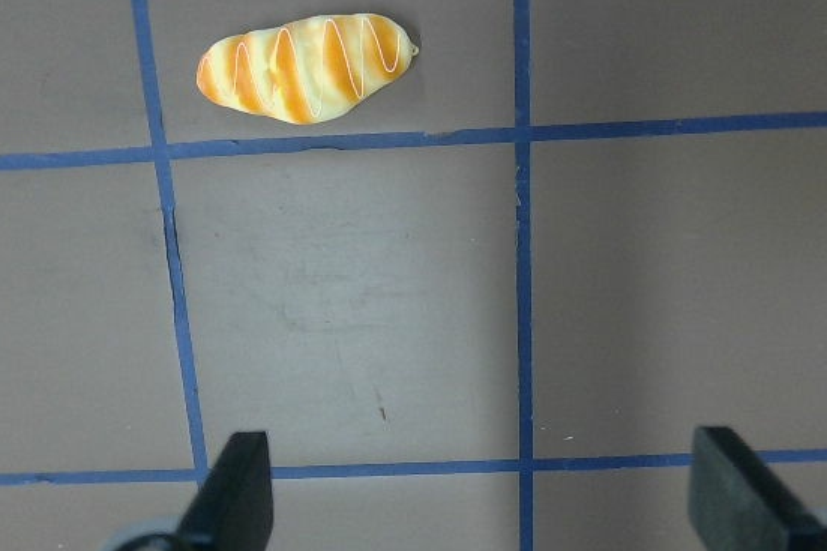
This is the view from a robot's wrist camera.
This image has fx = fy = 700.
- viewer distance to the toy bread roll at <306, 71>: 41 cm
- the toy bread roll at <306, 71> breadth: 6 cm
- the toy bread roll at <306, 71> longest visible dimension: 13 cm
